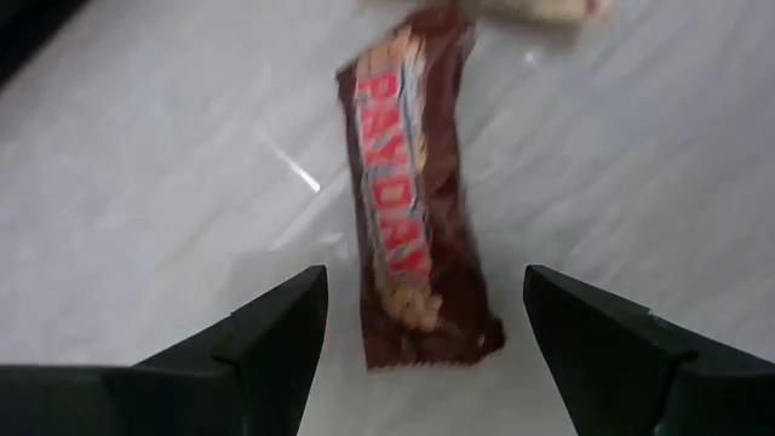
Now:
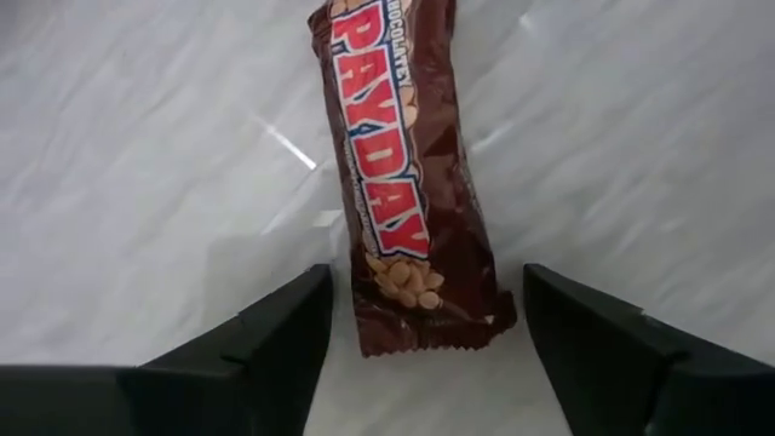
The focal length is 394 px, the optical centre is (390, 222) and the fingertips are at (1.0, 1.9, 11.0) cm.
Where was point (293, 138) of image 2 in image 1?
[314, 172]
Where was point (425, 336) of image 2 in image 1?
[423, 353]
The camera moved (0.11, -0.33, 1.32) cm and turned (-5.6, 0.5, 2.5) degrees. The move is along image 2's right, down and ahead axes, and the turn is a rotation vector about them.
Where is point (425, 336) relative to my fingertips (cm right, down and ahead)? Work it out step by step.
In image 1: (423, 353)
Lens distortion: small
With the camera's turn undone = (423, 353) rotated by (5.6, -0.5, -2.5) degrees = (423, 310)
Shift in y = 310 − 336 = -26 px
Pixels from centre = 310 − 222 = 88 px
Depth = (focal length × move down − pixels from centre × move ahead) / shift = (394 × (-0.33) − 88 × 1.32) / (-26) = (-130.02 − 116.16) / (-26) = -246.18 / (-26) = 9.5 cm
Right of the camera = (x − centre x) × depth / focal length = (425 − 390) × 9.5 / 394 = 0.8 cm
Down from the camera = (y − centre y) × depth / focal length = (336 − 222) × 9.5 / 394 = 2.7 cm
Offset = (right, down, depth) − fingertips = (0.8, 2.7, 9.5) − (1.0, 1.9, 11.0) = (-0.2, 0.8, -1.5) cm
Between the fingers? yes
